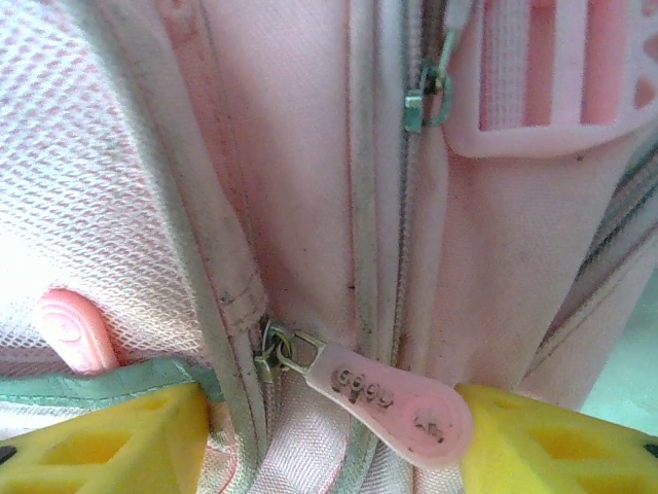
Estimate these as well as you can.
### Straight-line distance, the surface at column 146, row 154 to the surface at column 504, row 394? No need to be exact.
Approximately 81 mm.

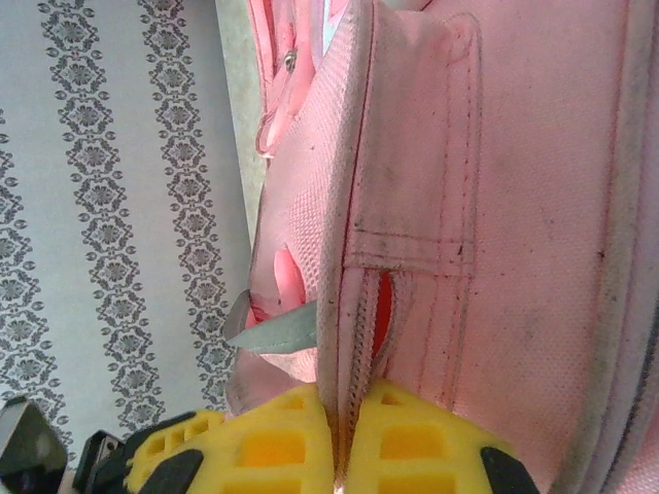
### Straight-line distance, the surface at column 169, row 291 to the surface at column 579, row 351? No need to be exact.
Approximately 664 mm.

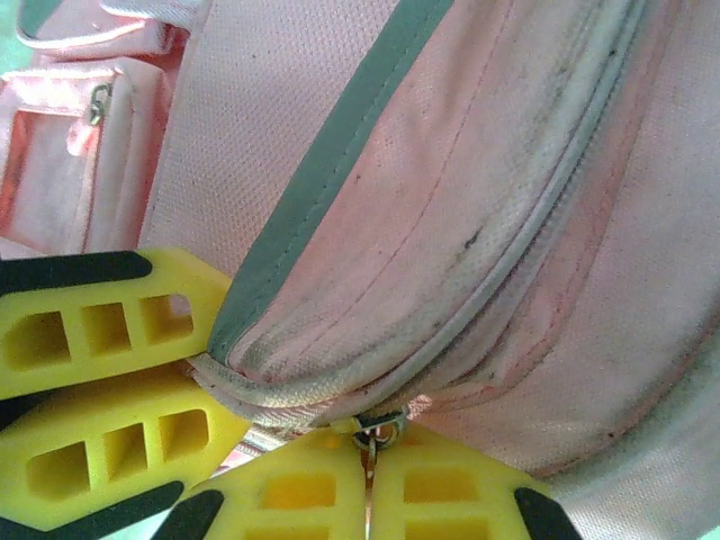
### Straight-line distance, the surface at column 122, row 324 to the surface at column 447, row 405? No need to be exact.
Approximately 68 mm.

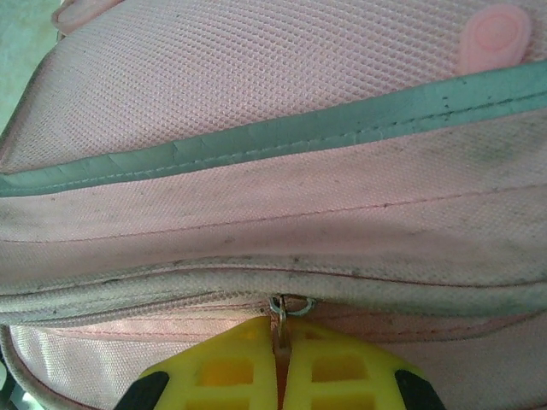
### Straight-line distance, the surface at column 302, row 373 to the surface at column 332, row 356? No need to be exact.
Approximately 10 mm.

